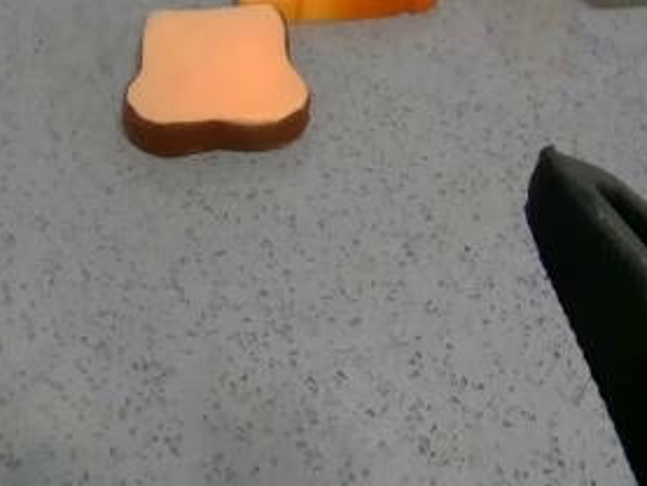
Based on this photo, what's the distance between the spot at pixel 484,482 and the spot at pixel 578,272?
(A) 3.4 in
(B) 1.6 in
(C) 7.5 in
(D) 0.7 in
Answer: C
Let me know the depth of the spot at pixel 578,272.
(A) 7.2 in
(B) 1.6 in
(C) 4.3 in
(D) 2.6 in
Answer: C
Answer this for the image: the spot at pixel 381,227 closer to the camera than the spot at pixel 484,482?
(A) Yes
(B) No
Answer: B
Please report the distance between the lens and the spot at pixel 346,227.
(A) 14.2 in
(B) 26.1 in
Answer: A
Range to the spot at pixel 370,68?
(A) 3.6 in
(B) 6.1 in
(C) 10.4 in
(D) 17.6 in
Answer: D
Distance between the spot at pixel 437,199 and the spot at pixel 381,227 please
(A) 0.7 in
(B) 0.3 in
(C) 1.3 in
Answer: C
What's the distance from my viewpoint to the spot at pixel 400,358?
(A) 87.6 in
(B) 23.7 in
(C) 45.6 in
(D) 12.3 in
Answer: D
